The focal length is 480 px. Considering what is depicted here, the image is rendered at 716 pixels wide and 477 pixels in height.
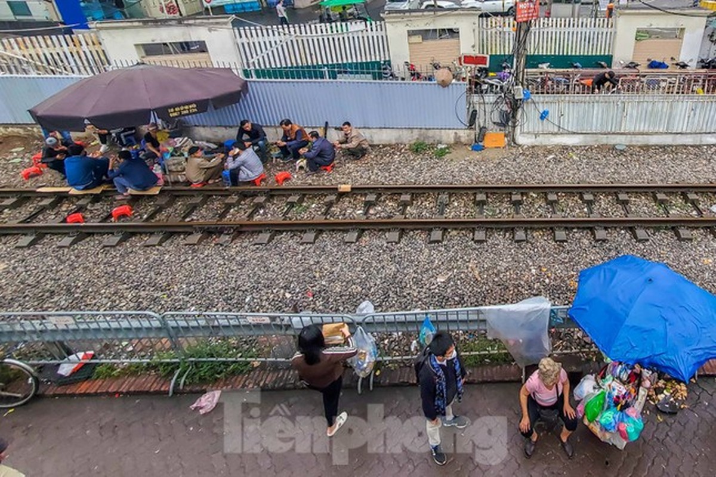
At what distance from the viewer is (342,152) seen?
36.2ft

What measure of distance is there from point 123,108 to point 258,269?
4.15 meters

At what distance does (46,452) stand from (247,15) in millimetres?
25829

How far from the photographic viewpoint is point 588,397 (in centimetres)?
451

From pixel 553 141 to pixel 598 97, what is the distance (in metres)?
1.21

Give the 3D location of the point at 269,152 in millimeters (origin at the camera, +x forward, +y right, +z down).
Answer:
(11391, -2105, -2062)

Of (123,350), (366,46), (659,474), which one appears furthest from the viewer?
(366,46)

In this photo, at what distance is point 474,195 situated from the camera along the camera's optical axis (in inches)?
353

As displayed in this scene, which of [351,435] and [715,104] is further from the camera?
[715,104]

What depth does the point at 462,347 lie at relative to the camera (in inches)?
226

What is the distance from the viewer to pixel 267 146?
1146 centimetres

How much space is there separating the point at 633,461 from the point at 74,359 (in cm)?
627

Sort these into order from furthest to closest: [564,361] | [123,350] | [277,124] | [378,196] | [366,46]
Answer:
[366,46]
[277,124]
[378,196]
[123,350]
[564,361]

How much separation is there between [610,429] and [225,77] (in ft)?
31.5

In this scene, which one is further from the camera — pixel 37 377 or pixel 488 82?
pixel 488 82

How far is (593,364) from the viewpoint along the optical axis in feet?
17.4

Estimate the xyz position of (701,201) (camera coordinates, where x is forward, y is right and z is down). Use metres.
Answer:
(8.16, 5.90, -0.63)

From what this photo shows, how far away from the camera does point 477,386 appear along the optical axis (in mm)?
5328

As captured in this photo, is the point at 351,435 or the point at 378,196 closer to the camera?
the point at 351,435

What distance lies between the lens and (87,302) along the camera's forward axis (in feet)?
24.4

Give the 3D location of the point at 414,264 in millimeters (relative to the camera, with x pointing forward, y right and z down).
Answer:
(7477, 885, 407)

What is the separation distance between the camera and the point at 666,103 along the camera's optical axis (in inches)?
385

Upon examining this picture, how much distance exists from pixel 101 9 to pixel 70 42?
44.8ft
